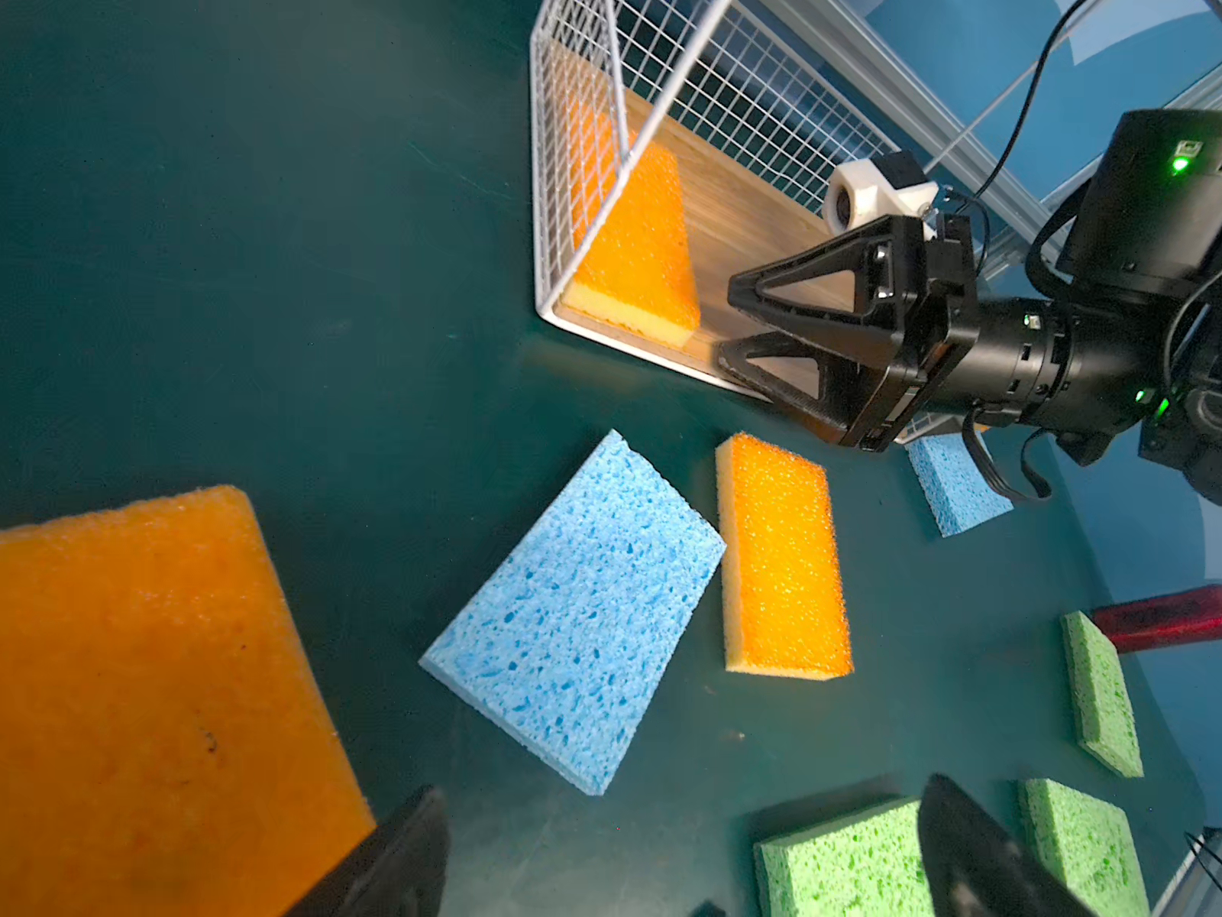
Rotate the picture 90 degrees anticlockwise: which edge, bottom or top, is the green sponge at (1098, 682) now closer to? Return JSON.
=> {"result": "top"}
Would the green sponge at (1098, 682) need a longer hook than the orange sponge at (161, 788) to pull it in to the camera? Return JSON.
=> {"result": "yes"}
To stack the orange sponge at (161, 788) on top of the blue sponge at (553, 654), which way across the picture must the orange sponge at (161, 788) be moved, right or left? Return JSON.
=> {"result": "right"}
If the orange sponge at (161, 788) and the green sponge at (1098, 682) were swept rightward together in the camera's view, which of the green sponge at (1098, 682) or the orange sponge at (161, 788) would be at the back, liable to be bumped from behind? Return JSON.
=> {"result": "the orange sponge"}
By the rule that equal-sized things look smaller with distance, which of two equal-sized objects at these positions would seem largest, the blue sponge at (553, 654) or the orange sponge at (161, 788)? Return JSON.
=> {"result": "the orange sponge"}
